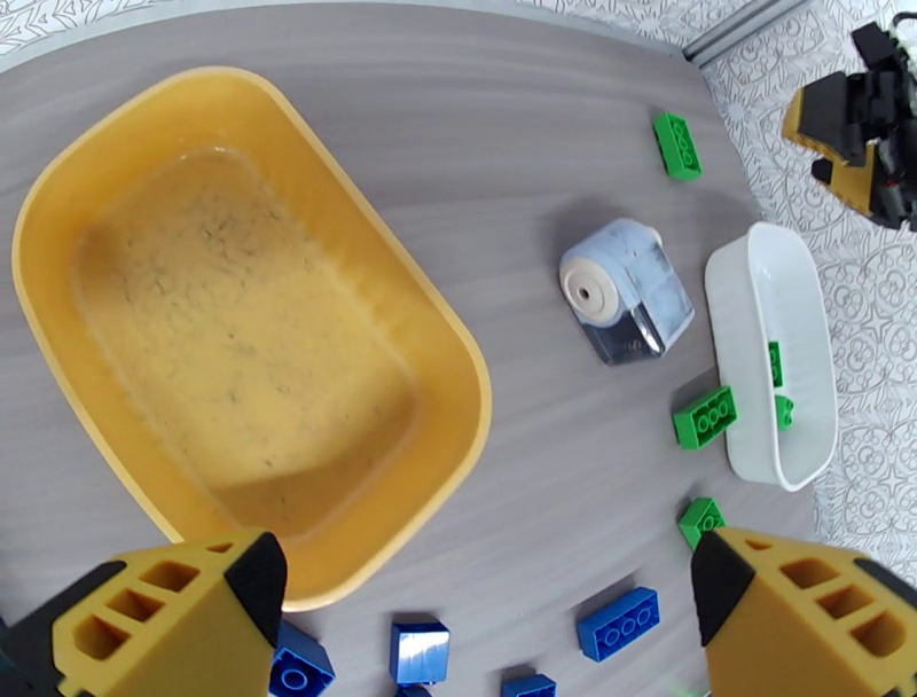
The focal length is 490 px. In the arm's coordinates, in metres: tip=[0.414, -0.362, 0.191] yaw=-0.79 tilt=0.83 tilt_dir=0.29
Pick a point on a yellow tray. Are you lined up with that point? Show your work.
Yellow tray: pixel (263, 363)
Going straight down, the gripper lands at: (328, 494)
Error right in the image ≈ -0.038 m
Error up in the image ≈ 0.067 m
Image right, in the arm's axes = (cos(yaw), sin(yaw)) = (cos(-0.79), sin(-0.79)) = (0.704, -0.710)
Image up, in the arm's axes = (-sin(yaw), cos(yaw)) = (0.710, 0.704)
Move = error right × image right + error up × image up = -0.038 × (0.704, -0.710) + 0.067 × (0.710, 0.704) = (0.021, 0.074) m
New position = tip + move = (0.414, -0.362) + (0.021, 0.074) = (0.435, -0.288) m
Length of the move = √(0.021² + 0.074²) = 0.077 m
Lined up (within 0.02 m)? 0.077 ≥ 0.02, so no
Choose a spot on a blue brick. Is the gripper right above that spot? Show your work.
Blue brick: pixel (418, 659)
Going straight down, the gripper lands at: (328, 494)
Error right in the image ≈ 0.047 m
Error up in the image ≈ -0.102 m
Image right, in the arm's axes = (cos(yaw), sin(yaw)) = (cos(-0.79), sin(-0.79)) = (0.704, -0.710)
Image up, in the arm's axes = (-sin(yaw), cos(yaw)) = (0.710, 0.704)
Move = error right × image right + error up × image up = 0.047 × (0.704, -0.710) + (-0.102) × (0.710, 0.704) = (-0.039, -0.105) m
New position = tip + move = (0.414, -0.362) + (-0.039, -0.105) = (0.375, -0.467) m
Length of the move = √((-0.039)² + (-0.105)²) = 0.112 m
Lined up (within 0.02 m)? 0.112 ≥ 0.02, so no
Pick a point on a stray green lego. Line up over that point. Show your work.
Stray green lego: pixel (711, 415)
Going straight down, the gripper lands at: (328, 494)
Error right in the image ≈ 0.299 m
Error up in the image ≈ 0.047 m
Image right, in the arm's axes = (cos(yaw), sin(yaw)) = (cos(-0.79), sin(-0.79)) = (0.704, -0.710)
Image up, in the arm's axes = (-sin(yaw), cos(yaw)) = (0.710, 0.704)
Move = error right × image right + error up × image up = 0.299 × (0.704, -0.710) + 0.047 × (0.710, 0.704) = (0.244, -0.179) m
New position = tip + move = (0.414, -0.362) + (0.244, -0.179) = (0.658, -0.541) m
Length of the move = √(0.244² + (-0.179)²) = 0.303 m
Lined up to begin with (within 0.02 m)? 0.303 ≥ 0.02, so no
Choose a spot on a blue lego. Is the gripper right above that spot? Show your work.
Blue lego: pixel (632, 616)
Going straight down, the gripper lands at: (328, 494)
Error right in the image ≈ 0.210 m
Error up in the image ≈ -0.104 m
Image right, in the arm's axes = (cos(yaw), sin(yaw)) = (cos(-0.79), sin(-0.79)) = (0.704, -0.710)
Image up, in the arm's axes = (-sin(yaw), cos(yaw)) = (0.710, 0.704)
Move = error right × image right + error up × image up = 0.210 × (0.704, -0.710) + (-0.104) × (0.710, 0.704) = (0.074, -0.222) m
New position = tip + move = (0.414, -0.362) + (0.074, -0.222) = (0.488, -0.584) m
Length of the move = √(0.074² + (-0.222)²) = 0.234 m
Lined up (within 0.02 m)? 0.234 ≥ 0.02, so no
